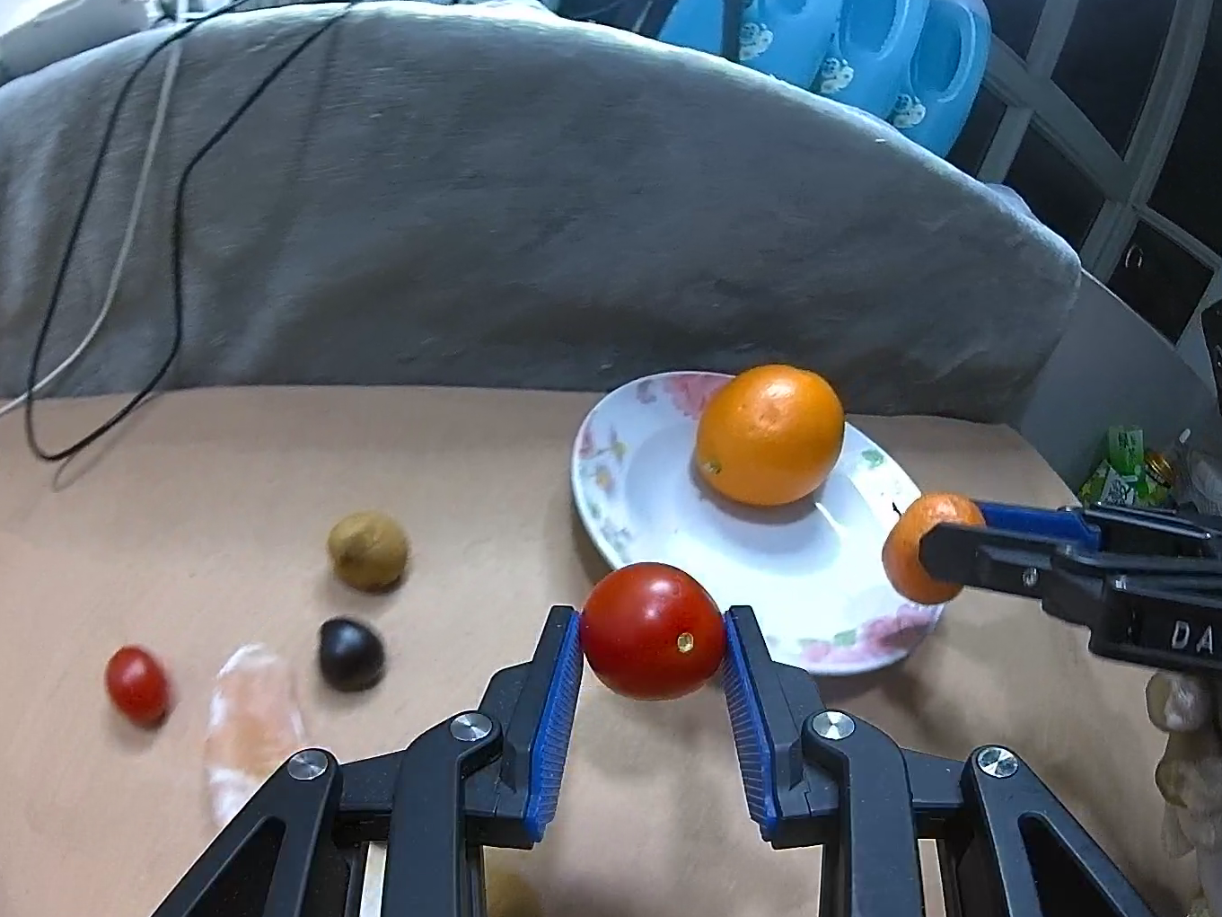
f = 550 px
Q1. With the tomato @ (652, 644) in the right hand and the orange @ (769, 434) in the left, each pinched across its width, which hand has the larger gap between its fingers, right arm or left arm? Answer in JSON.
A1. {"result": "left arm"}

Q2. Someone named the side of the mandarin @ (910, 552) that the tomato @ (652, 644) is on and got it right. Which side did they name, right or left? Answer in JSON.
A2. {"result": "left"}

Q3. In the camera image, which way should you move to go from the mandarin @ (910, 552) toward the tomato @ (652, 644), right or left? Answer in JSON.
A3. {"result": "left"}

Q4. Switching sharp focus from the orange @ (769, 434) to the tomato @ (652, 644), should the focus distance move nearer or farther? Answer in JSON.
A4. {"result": "nearer"}

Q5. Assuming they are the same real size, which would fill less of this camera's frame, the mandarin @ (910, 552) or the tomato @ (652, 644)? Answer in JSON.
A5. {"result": "the mandarin"}

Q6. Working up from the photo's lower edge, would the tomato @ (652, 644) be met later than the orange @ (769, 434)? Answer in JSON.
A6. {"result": "no"}

